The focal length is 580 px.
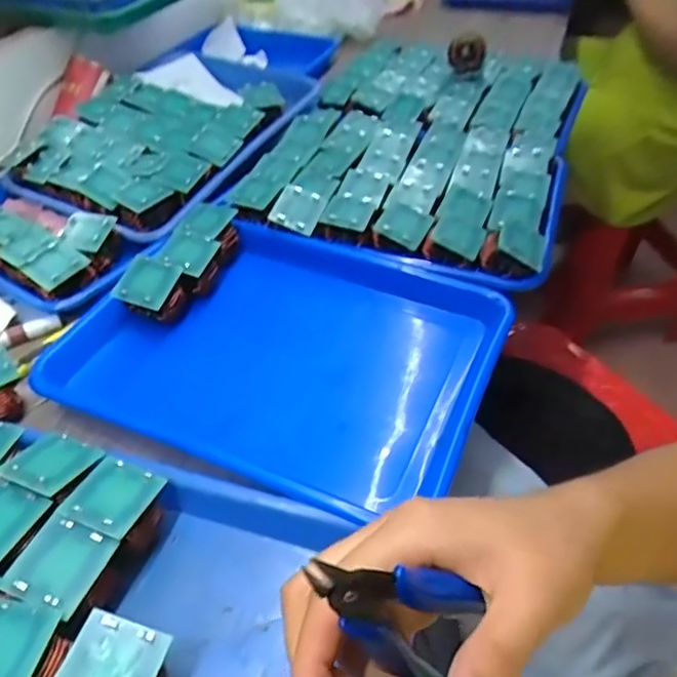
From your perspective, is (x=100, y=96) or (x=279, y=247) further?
(x=100, y=96)

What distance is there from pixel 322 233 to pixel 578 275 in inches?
45.11

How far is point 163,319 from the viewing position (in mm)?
505

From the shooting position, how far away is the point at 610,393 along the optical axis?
776 millimetres

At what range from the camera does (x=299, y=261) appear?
1.864ft

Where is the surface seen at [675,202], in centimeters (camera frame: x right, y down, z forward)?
(72.0, -29.0, 123.5)

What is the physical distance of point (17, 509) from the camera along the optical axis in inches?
13.59

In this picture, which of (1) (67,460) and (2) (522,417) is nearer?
(1) (67,460)

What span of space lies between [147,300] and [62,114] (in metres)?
0.391

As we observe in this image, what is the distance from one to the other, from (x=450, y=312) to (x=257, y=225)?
217 mm

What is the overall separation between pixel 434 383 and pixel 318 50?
850 millimetres

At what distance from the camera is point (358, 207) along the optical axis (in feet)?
1.914

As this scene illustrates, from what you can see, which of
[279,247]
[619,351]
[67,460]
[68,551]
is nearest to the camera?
[68,551]

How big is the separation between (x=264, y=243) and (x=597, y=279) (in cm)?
121.0

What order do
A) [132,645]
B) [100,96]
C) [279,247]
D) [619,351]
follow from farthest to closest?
[619,351], [100,96], [279,247], [132,645]

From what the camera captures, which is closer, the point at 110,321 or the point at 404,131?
the point at 110,321

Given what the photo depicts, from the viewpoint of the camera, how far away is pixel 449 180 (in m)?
0.632

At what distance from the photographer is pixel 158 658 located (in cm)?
29.1

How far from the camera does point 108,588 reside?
0.343m

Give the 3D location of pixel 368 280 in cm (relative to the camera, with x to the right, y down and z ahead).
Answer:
(2.8, -5.4, 54.1)

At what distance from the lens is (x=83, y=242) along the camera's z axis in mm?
540

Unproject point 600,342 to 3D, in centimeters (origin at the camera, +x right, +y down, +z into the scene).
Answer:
(66.5, 0.9, 146.7)

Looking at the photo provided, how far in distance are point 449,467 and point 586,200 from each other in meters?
1.010
